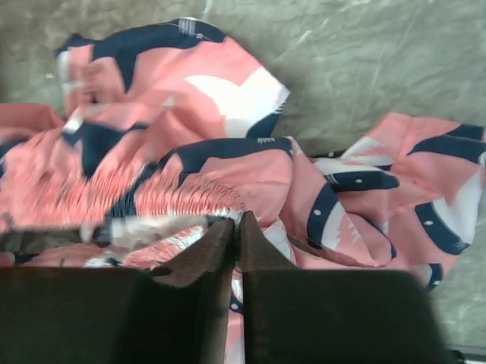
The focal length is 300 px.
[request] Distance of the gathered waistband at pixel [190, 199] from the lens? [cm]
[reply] 16.5 cm
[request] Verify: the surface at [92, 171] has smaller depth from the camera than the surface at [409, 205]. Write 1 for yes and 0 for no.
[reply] 1
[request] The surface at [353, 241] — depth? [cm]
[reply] 17.8 cm
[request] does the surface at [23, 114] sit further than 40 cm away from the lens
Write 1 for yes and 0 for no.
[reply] 0
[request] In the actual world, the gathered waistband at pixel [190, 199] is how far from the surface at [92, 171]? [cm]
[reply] 6.0 cm
